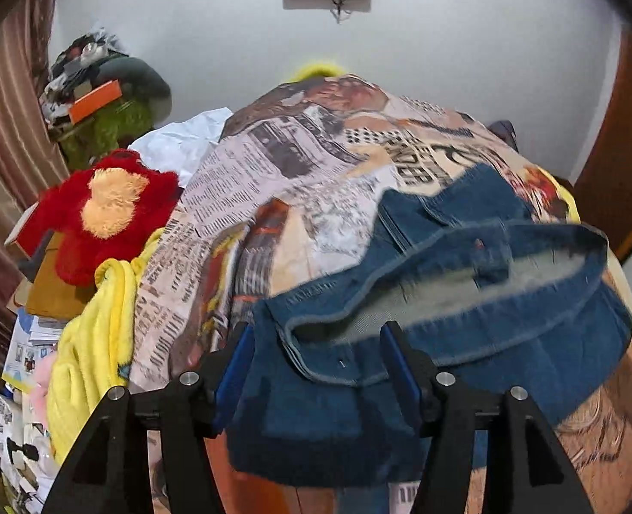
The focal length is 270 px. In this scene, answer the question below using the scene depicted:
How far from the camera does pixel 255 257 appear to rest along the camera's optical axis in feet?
0.994

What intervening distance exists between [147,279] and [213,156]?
0.921 feet

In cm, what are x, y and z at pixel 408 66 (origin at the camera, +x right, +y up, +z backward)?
(48.5, 99.8, -106.1)

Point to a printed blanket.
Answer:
[273, 190]

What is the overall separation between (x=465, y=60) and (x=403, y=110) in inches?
40.66

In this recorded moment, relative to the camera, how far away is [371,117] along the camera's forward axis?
1.626ft

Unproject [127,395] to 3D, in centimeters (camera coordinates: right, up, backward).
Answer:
(-5.9, -4.3, -5.9)

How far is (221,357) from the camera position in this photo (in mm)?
86

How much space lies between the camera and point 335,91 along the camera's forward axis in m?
0.554

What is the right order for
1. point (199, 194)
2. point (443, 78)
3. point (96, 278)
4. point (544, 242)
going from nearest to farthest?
point (544, 242) → point (96, 278) → point (199, 194) → point (443, 78)

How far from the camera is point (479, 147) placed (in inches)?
16.78

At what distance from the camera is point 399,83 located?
114.6cm

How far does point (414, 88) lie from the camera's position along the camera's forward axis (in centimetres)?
115.6

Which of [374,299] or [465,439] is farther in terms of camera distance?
[374,299]

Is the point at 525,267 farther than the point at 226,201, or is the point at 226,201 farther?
the point at 226,201

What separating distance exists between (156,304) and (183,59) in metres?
1.459

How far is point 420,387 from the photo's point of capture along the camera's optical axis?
7.0 centimetres

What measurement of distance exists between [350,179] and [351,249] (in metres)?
0.126
